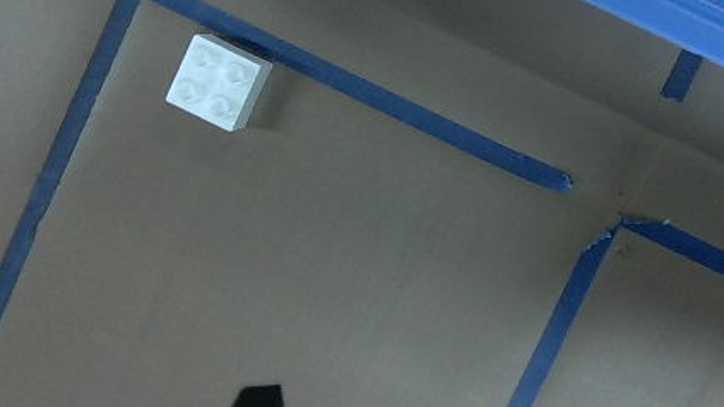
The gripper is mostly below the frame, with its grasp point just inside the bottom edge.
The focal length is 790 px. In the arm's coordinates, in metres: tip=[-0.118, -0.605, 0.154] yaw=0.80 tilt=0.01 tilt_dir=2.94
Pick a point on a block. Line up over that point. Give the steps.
Block: at (218, 82)
Spot straight below the gripper: (501, 210)
Error right in the image: about -0.114 m
Error up in the image: about 0.055 m
Image right, in the arm's axes = (cos(yaw), sin(yaw)) = (cos(0.80), sin(0.80)) = (0.697, 0.717)
Image up, in the arm's axes = (-sin(yaw), cos(yaw)) = (-0.717, 0.697)
Move = error right * image right + error up * image up = -0.114 * (0.697, 0.717) + 0.055 * (-0.717, 0.697) = (-0.119, -0.043) m
New position = tip + move = (-0.118, -0.605) + (-0.119, -0.043) = (-0.237, -0.648) m
Length of the move = sqrt((-0.119)^2 + (-0.043)^2) = 0.127 m
Lined up before moving (within 0.02 m)? 0.127 >= 0.02, so no
